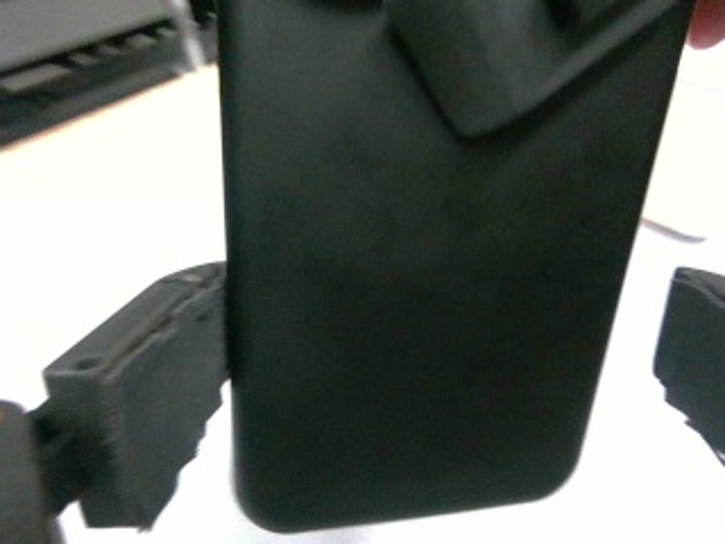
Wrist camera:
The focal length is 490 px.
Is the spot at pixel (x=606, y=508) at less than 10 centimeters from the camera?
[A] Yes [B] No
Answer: [B]
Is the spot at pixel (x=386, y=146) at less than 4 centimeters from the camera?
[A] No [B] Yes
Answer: [A]
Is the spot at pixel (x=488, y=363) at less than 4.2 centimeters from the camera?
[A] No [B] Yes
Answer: [A]
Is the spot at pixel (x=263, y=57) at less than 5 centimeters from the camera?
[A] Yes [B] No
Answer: [B]
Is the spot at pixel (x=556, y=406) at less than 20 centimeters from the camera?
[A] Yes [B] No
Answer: [A]
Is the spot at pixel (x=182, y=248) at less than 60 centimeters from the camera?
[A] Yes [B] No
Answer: [A]
